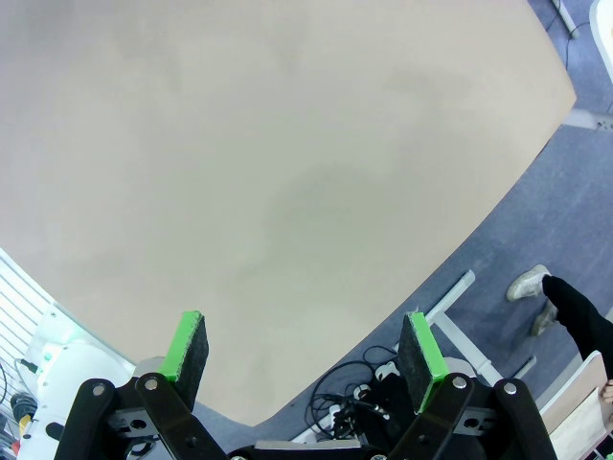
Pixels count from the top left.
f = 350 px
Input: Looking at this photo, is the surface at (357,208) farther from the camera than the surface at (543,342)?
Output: no
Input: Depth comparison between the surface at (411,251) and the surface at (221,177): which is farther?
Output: It would be the surface at (411,251).
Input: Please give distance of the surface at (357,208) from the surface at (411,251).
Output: Best guess: 7.8 cm.
